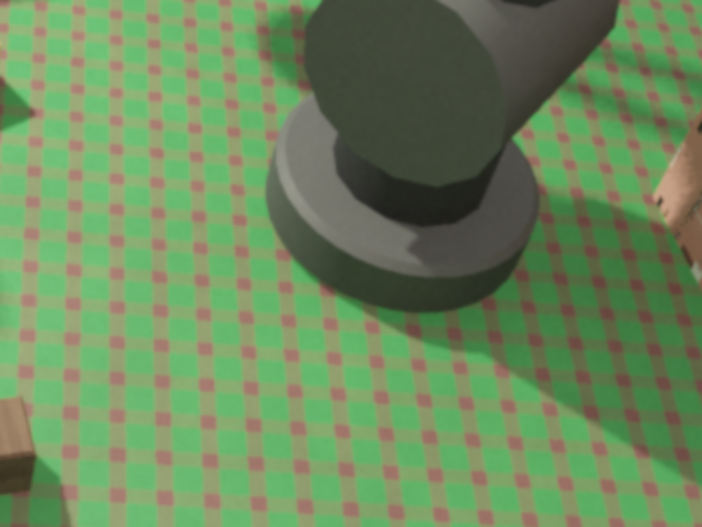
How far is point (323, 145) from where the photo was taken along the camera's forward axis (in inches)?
32.73

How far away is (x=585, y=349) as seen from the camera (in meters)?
0.833

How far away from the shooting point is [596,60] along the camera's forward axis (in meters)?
0.980

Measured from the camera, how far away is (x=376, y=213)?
31.86 inches

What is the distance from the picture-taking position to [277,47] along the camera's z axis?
36.34 inches

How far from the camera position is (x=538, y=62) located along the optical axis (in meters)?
0.724

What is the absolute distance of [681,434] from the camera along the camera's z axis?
2.664 feet

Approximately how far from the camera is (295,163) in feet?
2.686
